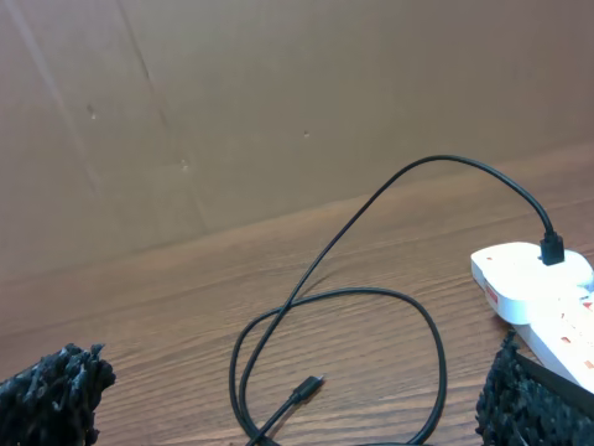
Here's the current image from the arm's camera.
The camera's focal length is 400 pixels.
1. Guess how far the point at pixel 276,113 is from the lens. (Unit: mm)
581 mm.
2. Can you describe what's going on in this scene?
A black cable lies loosely looped on a brown wood-grain surface, with one end plugged into a white block at the right and the other end lying free. Two dark, rough-textured gripper fingertips show at the lower left and lower right edges. Behind the surface is a plain, brownish-grey wall with a few small marks.
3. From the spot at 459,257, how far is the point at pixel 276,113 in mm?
321 mm.
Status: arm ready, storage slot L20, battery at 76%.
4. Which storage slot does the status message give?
The storage slot is L20.
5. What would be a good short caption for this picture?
Black cable looped on a wooden surface
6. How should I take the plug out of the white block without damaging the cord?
Grip the plug, not the cord.
